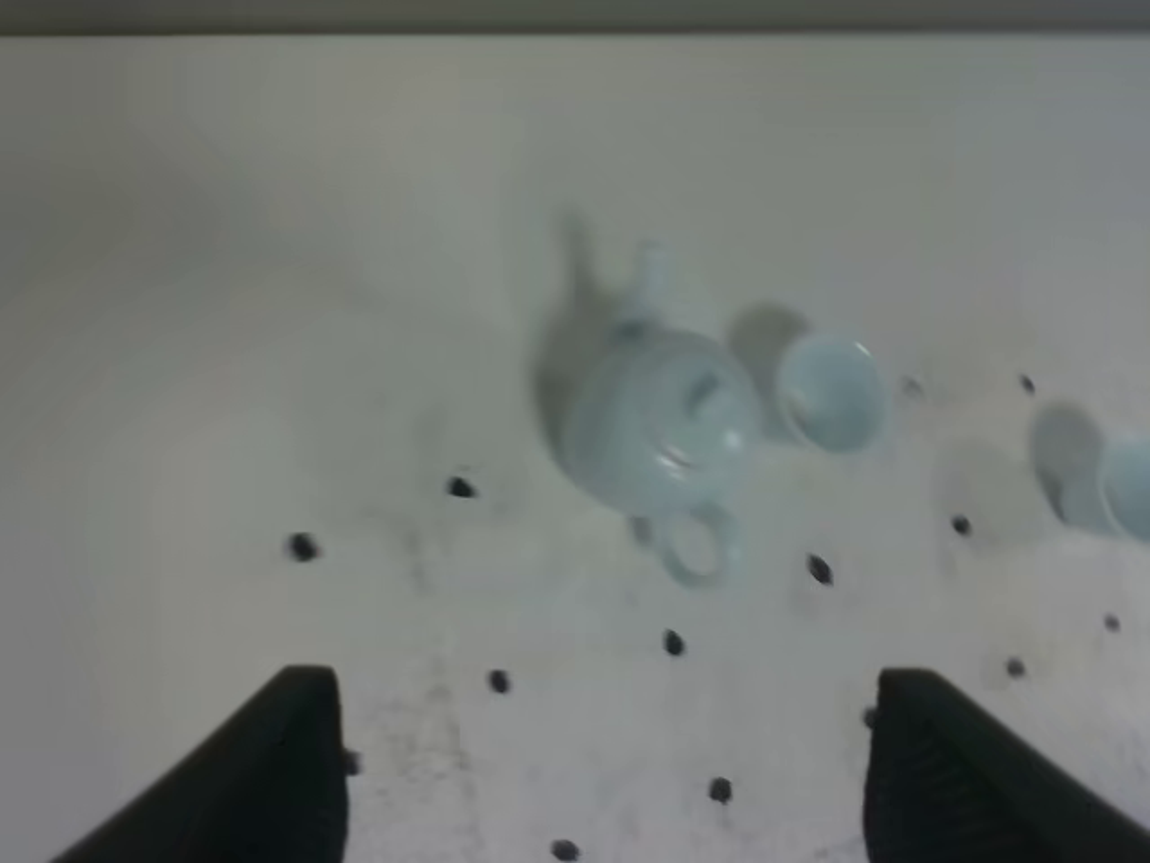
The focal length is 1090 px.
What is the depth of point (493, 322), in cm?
45.1
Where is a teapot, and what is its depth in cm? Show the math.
Pixel: (665, 421)
Endpoints: (588, 377), (749, 449)
Span in pixels = sqrt((749 - 588)^2 + (449 - 377)^2) = 176 px
Real span ≈ 6.6 cm
Depth = focal length * real span / span in pixels = 1090 * 6.6 / 176 = 40.9 cm
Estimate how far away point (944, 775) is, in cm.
10.3
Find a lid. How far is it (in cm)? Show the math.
Pixel: (701, 400)
Endpoints: (696, 336), (703, 469)
Span in pixels = sqrt((703 - 696)^2 + (469 - 336)^2) = 133 px
Real span ≈ 5.0 cm
Depth = focal length * real span / span in pixels = 1090 * 5.0 / 133 = 41.0 cm
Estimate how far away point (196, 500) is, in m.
0.387
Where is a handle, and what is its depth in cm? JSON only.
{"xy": [728, 558], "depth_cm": 46.9}
